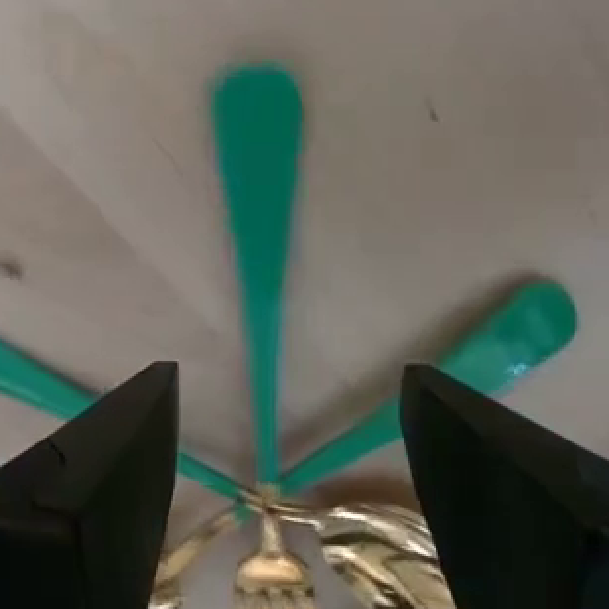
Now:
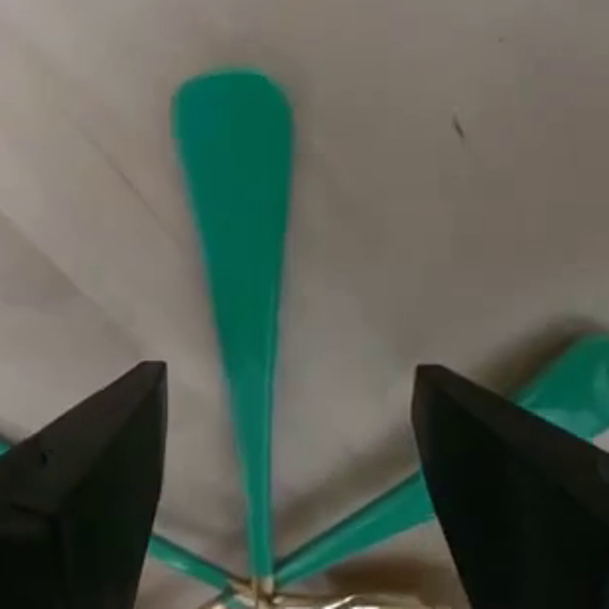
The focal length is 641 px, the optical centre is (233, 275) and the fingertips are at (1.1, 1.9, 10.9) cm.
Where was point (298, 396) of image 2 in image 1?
[302, 335]
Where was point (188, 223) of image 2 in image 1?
[216, 187]
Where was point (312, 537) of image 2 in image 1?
[309, 454]
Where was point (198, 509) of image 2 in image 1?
[217, 433]
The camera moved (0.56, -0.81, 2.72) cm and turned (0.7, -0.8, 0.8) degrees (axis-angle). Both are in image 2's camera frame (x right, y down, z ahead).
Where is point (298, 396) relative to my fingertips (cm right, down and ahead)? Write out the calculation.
Match in image 1: (302, 335)
Lens distortion: small
Without the rotation = (302, 335) rotated by (-0.7, 0.8, -0.8) degrees = (312, 342)
Parallax in y = 342 − 396 = -54 px
Pixels from centre = 342 − 275 = 67 px
Depth = (focal length × move down − pixels from centre × move ahead) / parallax = (641 × (-0.81) − 67 × 2.72) / (-54) = (-519.21 − 182.24) / (-54) = -701.45 / (-54) = 13.0 cm
Right of the camera = (x − centre x) × depth / focal length = (298 − 233) × 13.0 / 641 = 1.3 cm
Down from the camera = (y − centre y) × depth / focal length = (396 − 275) × 13.0 / 641 = 2.5 cm
Offset = (right, down, depth) − fingertips = (1.3, 2.5, 13.0) − (1.1, 1.9, 10.9) = (0.2, 0.6, 2.1) cm
Between the fingers? no
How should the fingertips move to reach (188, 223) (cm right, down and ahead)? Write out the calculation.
Match in image 1: (216, 187)
Lens distortion: small
Without the rotation = (216, 187) rotated by (-0.7, 0.8, -0.8) degrees = (224, 195)
Parallax in x = 224 − 188 = 36 px
Pixels from centre = 224 − 233 = -9 px
Depth = (focal length × move right − pixels from centre × move ahead) / parallax = (641 × 0.56 − (-9) × 2.72) / 36 = (358.96 − (-24.48)) / 36 = 383.44 / 36 = 10.7 cm
Right of the camera = (x − centre x) × depth / focal length = (188 − 233) × 10.7 / 641 = -0.8 cm
Down from the camera = (y − centre y) × depth / focal length = (223 − 275) × 10.7 / 641 = -0.9 cm
Offset = (right, down, depth) − fingertips = (-0.8, -0.9, 10.7) − (1.1, 1.9, 10.9) = (-1.9, -2.8, -0.2) cm
Between the fingers? no
